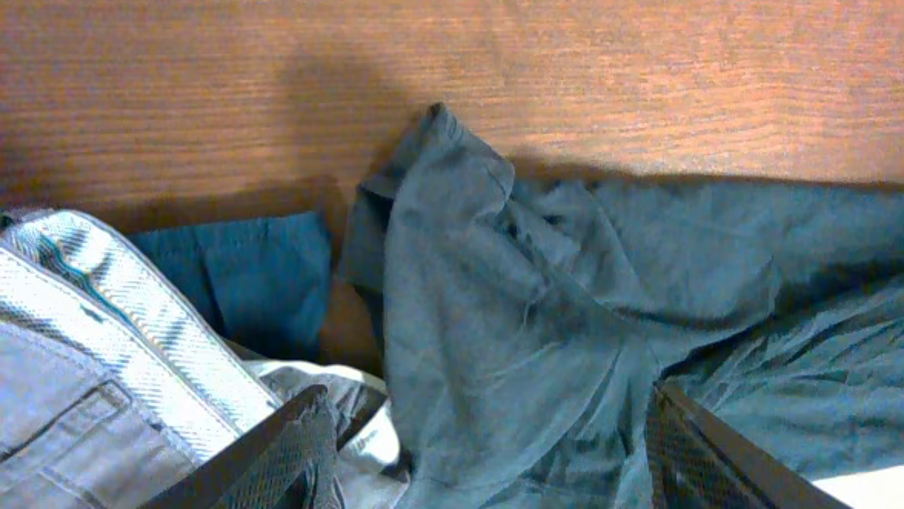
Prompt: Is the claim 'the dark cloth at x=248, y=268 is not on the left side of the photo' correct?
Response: no

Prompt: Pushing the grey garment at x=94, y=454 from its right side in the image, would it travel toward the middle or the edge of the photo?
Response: the edge

